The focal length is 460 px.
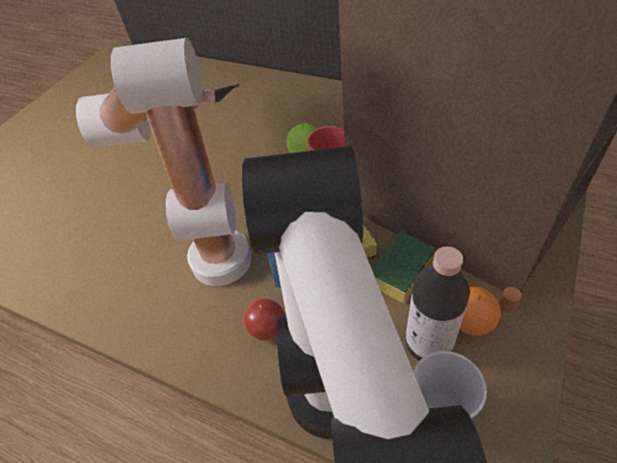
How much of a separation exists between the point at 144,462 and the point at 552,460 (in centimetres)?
101.0

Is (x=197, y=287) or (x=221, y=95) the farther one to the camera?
(x=221, y=95)

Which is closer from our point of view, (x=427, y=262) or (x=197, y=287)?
(x=427, y=262)

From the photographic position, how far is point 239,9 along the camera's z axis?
1169mm

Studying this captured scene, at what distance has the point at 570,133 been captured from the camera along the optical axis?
0.472 metres

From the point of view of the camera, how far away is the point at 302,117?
40.29 inches

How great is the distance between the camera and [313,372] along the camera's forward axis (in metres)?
0.479

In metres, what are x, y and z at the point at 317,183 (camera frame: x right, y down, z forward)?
(0.007, -0.038, 0.369)

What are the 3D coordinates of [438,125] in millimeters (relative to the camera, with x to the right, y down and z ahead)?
(162, -132, 578)

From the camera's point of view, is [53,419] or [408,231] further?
[53,419]

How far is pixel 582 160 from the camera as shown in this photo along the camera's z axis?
481mm

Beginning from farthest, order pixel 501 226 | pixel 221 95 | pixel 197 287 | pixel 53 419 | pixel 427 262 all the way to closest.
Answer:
1. pixel 53 419
2. pixel 221 95
3. pixel 197 287
4. pixel 427 262
5. pixel 501 226

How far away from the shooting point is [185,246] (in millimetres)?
815

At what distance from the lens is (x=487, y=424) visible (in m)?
0.581

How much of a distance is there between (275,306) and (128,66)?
14.17 inches

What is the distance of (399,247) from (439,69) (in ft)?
0.945

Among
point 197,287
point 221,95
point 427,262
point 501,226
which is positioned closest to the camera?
point 501,226

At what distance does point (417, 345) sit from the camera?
615mm

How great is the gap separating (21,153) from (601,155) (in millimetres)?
1144

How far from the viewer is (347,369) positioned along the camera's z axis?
1.063ft

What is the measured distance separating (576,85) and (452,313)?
0.265m

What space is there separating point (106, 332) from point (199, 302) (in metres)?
0.147

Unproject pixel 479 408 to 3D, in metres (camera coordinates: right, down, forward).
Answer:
(0.186, 0.192, 0.503)
